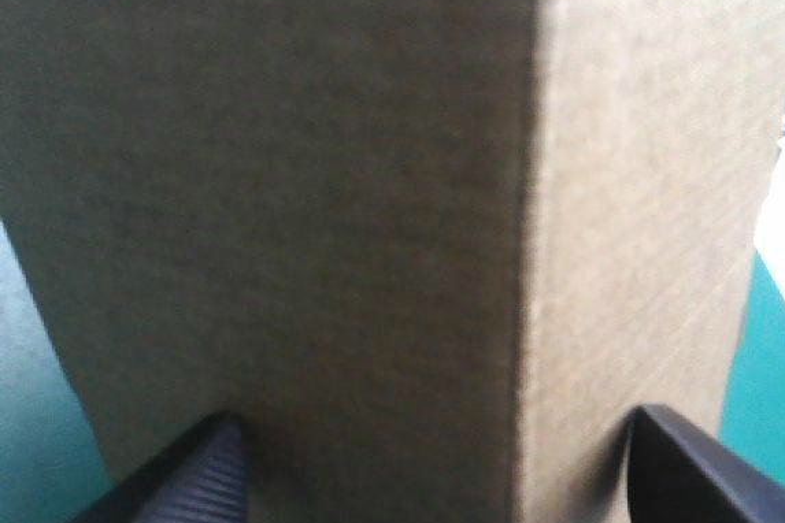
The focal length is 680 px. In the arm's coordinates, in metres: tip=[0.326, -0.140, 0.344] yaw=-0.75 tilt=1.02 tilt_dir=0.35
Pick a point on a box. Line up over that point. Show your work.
Box: at (413, 190)
Spot straight below the gripper: (441, 457)
Offset right in the image ~ -0.035 m
Offset up in the image ~ 0.018 m
Image right, in the arm's axes = (cos(yaw), sin(yaw)) = (cos(-0.75), sin(-0.75)) = (0.732, -0.682)
Image up, in the arm's axes = (-sin(yaw), cos(yaw)) = (0.682, 0.732)
Move = offset right * image right + offset up * image up = -0.035 * (0.732, -0.682) + 0.018 * (0.682, 0.732) = (-0.013, 0.037) m
Goal = tip + move = (0.326, -0.140) + (-0.013, 0.037) = (0.313, -0.103) m
Length of the move = sqrt((-0.013)**2 + 0.037**2) = 0.039 m
Lined up to begin with (within 0.02 m)? 0.039 >= 0.02, so no
